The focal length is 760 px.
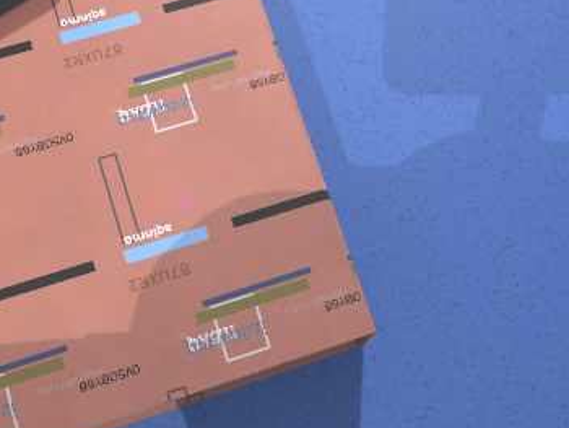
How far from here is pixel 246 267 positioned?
172 millimetres

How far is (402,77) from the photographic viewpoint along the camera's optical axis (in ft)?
0.72

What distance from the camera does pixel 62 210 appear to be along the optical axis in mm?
176

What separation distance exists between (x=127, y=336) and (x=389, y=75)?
0.11 metres

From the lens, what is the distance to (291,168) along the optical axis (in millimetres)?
178

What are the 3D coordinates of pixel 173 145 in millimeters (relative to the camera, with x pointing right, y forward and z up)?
(-26, 180, 16)

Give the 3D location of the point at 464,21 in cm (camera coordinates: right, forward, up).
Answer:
(5.3, 22.4, 5.7)

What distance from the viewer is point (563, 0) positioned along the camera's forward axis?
8.87 inches

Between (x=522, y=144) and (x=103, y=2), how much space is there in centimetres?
11.8

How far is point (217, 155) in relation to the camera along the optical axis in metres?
0.18

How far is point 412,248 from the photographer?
8.09 inches

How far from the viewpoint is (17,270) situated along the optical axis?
0.564ft
